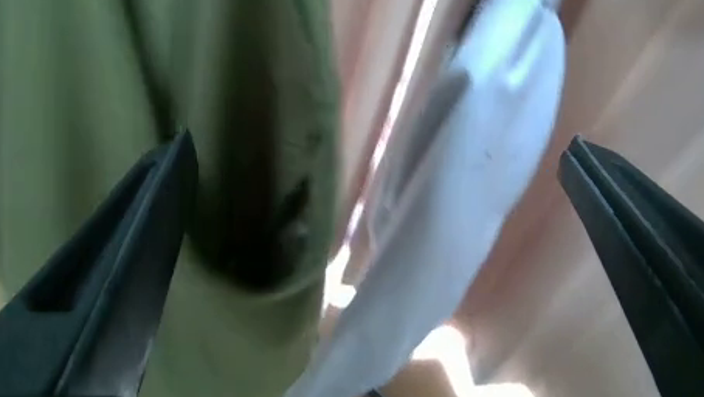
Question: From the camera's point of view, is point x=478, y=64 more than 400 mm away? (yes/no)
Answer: No

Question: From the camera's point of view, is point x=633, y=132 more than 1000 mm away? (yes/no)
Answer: No

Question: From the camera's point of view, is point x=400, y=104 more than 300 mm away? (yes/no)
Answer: Yes

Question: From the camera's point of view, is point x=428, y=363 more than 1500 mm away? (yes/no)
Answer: No

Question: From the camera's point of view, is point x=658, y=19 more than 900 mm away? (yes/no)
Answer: No

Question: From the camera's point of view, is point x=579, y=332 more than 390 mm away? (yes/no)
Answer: Yes

